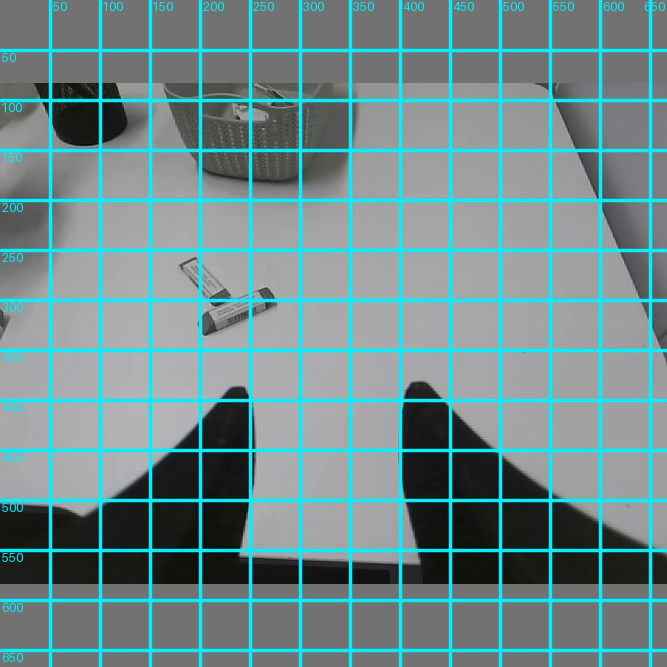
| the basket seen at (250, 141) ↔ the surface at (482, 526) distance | 46.6 centimetres |
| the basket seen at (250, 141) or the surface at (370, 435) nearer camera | The surface at (370, 435) |
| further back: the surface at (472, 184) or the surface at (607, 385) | The surface at (472, 184) |
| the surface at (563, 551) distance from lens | 6.0 centimetres |
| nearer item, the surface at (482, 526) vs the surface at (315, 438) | The surface at (482, 526) |
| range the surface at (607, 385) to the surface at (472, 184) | 24.7 centimetres |
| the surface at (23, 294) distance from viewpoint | 43.1 centimetres |
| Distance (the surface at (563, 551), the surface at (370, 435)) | 30.5 centimetres |
